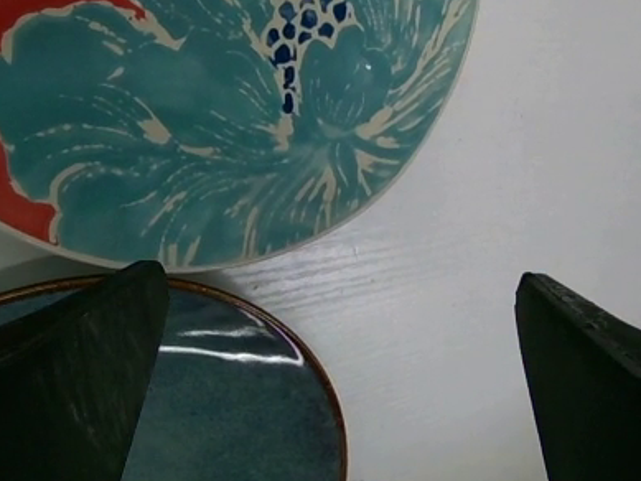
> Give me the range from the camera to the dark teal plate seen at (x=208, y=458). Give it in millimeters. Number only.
267
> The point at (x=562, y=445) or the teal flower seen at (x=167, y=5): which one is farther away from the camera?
teal flower seen at (x=167, y=5)
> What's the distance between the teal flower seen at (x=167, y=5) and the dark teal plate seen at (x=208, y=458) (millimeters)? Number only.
173
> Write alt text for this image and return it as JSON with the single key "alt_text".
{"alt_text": "A floral-patterned plate and a glossy dark teal plate on a white surface, seen between two dark gripper fingers."}
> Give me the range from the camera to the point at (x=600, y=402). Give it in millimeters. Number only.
95
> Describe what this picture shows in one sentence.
Two plates, one with a teal floral design and red patches and the other dark teal with a brown rim, lie on a white surface, with dark gripper fingers visible at the left and right edges.
